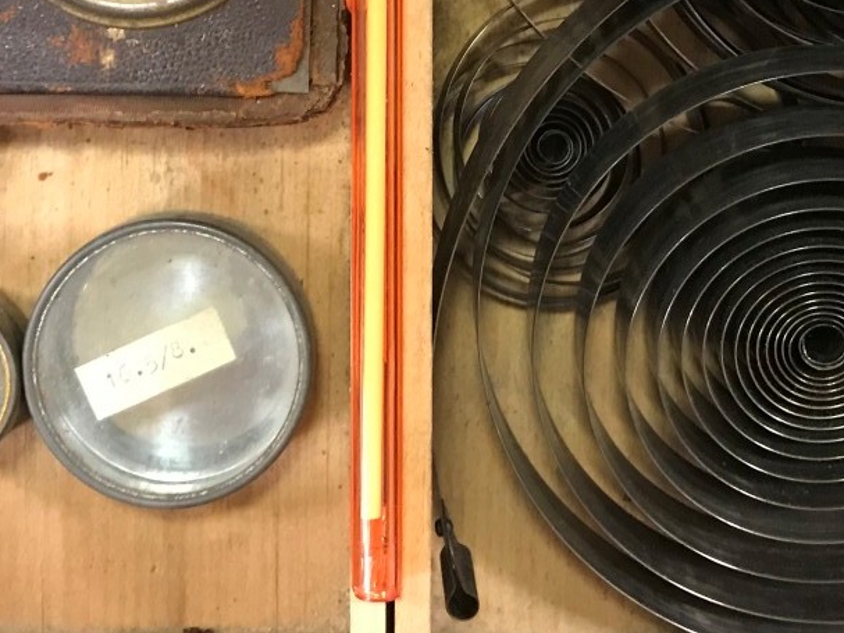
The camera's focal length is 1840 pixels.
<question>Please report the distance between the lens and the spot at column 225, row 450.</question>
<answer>The depth of the spot at column 225, row 450 is 312 mm.</answer>
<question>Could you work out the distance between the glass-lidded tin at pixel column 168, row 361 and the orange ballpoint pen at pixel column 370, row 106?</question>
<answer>From the glass-lidded tin at pixel column 168, row 361 to the orange ballpoint pen at pixel column 370, row 106 it is 73 mm.</answer>
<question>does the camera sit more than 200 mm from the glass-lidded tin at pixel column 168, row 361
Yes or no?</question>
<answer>yes</answer>
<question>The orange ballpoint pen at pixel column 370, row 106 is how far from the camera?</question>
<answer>Relative to the camera, the orange ballpoint pen at pixel column 370, row 106 sits at a depth of 268 mm.</answer>
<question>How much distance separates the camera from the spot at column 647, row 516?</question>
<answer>The distance between the camera and the spot at column 647, row 516 comes out to 302 mm.</answer>
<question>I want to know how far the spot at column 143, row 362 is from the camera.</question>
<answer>From the lens, the spot at column 143, row 362 is about 313 mm away.</answer>
